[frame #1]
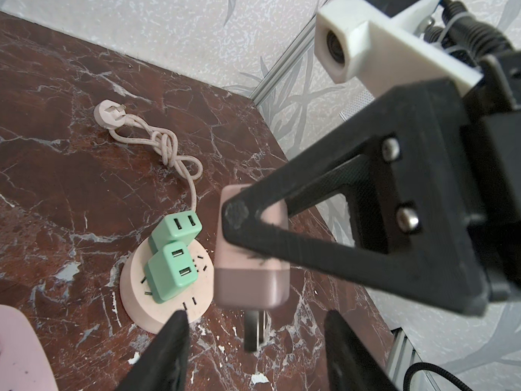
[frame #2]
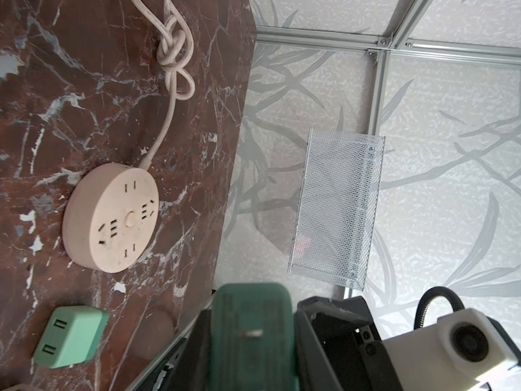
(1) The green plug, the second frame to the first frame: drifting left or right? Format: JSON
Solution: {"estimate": "right"}
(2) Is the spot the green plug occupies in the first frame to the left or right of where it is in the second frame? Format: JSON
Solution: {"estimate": "right"}
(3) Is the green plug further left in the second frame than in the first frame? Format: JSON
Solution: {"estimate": "yes"}
